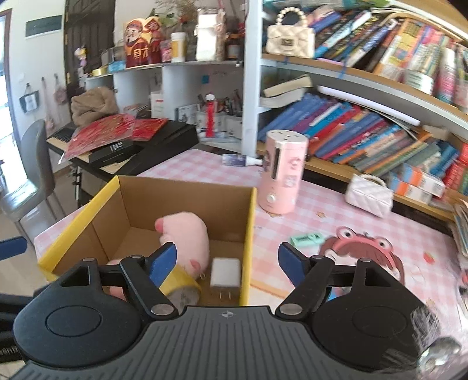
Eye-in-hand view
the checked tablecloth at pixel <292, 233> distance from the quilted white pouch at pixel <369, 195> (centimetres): 22.0
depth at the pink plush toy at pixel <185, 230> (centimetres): 30.4
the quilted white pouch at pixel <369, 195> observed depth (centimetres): 43.0
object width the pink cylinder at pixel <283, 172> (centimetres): 7.8
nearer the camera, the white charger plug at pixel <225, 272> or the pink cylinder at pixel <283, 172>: white charger plug
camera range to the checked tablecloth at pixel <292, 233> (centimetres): 40.3
